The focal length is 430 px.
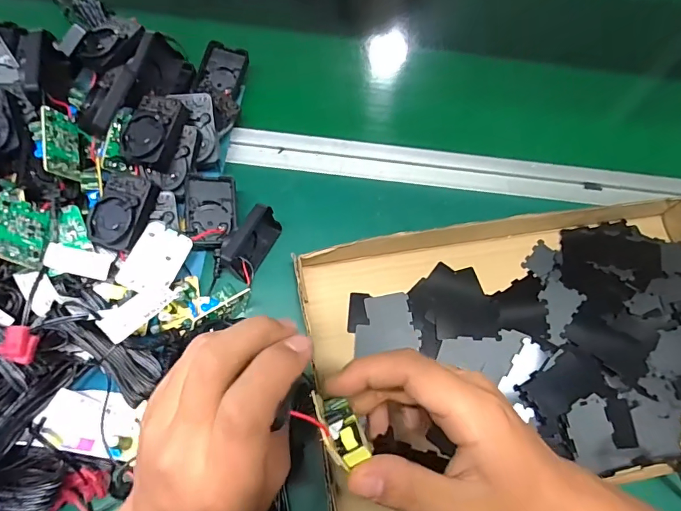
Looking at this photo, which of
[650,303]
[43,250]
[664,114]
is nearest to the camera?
[43,250]

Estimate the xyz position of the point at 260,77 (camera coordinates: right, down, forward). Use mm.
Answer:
(-111, -245, 593)

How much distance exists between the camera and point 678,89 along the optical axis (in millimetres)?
731

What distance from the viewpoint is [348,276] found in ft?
1.202

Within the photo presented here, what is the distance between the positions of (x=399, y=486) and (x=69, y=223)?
30.4cm

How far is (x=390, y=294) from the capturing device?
1.182 feet

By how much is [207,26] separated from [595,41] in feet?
2.128

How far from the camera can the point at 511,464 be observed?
0.207 metres

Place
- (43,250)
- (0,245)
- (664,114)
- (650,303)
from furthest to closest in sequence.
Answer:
1. (664,114)
2. (650,303)
3. (43,250)
4. (0,245)

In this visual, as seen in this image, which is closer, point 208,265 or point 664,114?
point 208,265

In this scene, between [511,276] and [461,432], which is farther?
[511,276]

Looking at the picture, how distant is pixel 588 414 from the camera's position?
321 mm

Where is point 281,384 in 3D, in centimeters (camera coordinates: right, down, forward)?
(-2.5, 5.4, 18.0)

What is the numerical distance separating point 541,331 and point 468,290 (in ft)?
0.211

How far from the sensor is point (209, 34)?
1.796 ft

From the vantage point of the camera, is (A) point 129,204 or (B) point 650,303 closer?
(A) point 129,204

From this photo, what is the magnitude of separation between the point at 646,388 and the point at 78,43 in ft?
1.842

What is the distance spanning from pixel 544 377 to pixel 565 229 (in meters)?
0.140

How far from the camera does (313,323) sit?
1.160 ft

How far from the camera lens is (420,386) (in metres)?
0.214

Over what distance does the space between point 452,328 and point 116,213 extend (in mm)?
278

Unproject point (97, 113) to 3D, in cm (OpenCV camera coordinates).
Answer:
(-19.0, -11.1, 33.8)

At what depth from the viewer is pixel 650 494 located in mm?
328
